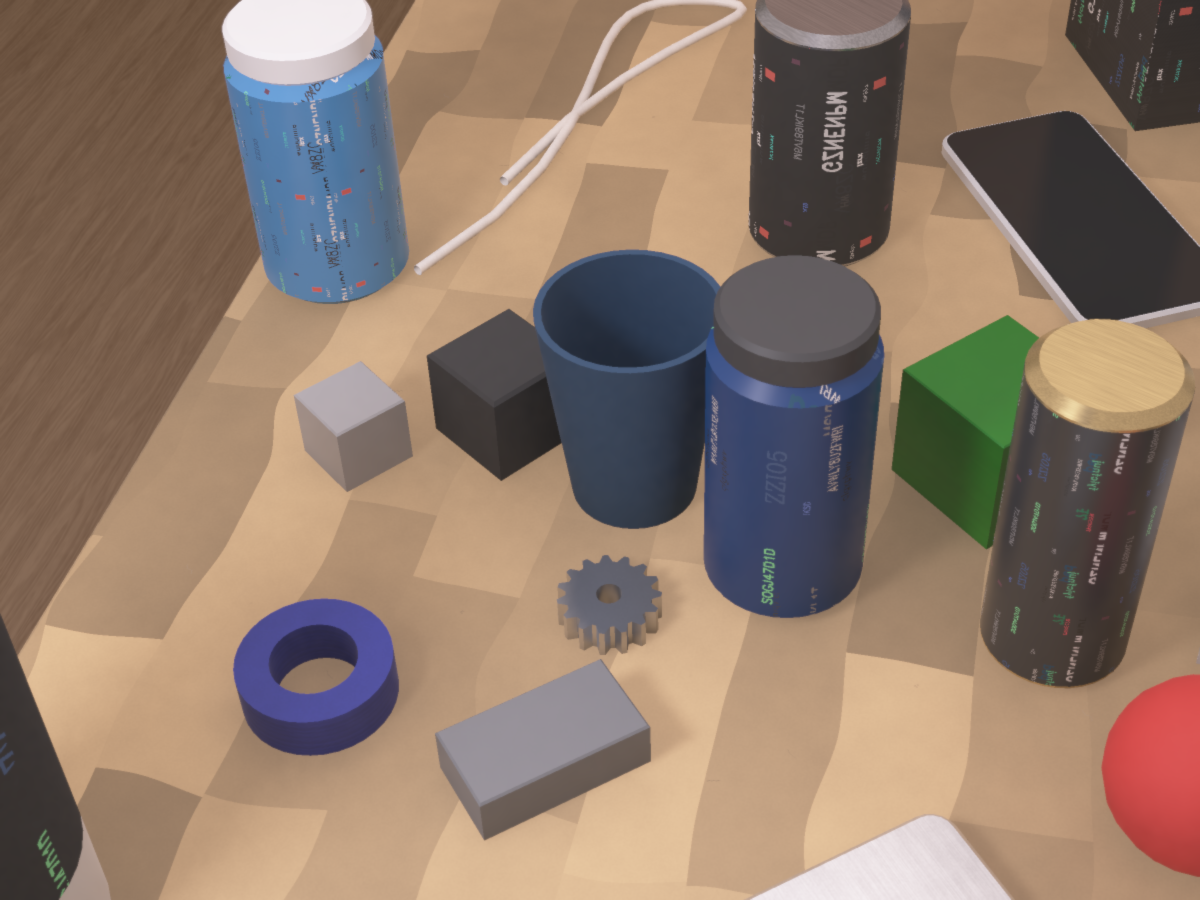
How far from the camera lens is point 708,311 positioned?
67.8cm

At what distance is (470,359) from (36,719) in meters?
0.25

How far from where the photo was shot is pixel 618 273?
69.1cm

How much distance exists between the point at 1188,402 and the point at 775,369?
13.0 cm

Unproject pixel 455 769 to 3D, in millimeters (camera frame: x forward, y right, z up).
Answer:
(603, -49, -108)

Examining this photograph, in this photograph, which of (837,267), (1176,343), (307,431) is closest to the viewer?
(837,267)

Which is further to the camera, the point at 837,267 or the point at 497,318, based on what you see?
the point at 497,318

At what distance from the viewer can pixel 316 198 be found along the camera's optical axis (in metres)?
0.77

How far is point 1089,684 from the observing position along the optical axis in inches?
25.16

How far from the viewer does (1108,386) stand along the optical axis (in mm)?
560

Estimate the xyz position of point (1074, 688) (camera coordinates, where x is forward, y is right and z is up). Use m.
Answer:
(0.643, 0.171, -0.086)

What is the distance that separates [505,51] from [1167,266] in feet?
1.22

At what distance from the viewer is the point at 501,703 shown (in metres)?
0.62

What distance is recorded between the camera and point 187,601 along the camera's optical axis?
0.69 metres

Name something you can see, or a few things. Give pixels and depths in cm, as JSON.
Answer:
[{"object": "cup", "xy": [621, 410], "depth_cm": 65.3}, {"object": "cube", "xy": [354, 425], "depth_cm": 70.9}]

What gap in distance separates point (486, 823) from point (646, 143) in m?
0.42

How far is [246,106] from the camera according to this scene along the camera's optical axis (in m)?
0.75

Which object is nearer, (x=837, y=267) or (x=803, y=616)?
(x=837, y=267)
